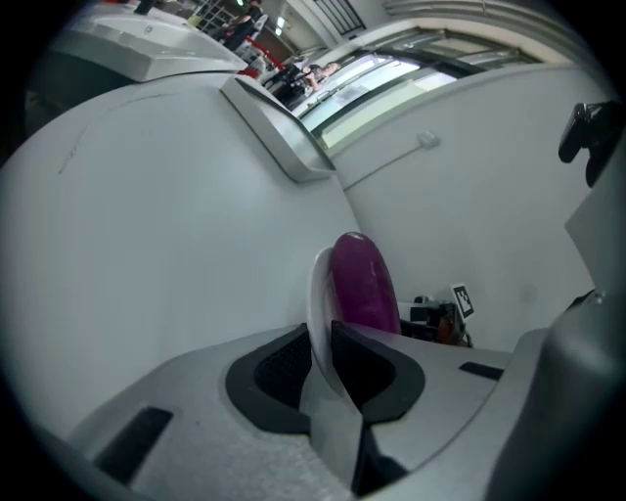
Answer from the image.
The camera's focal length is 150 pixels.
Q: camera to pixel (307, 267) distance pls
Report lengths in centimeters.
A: I'd estimate 17.3 cm.
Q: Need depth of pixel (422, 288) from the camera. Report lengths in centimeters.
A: Roughly 44.6 cm.
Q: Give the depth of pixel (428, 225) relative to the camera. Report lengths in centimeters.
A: Roughly 45.5 cm.
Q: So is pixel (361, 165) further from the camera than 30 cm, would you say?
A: Yes.
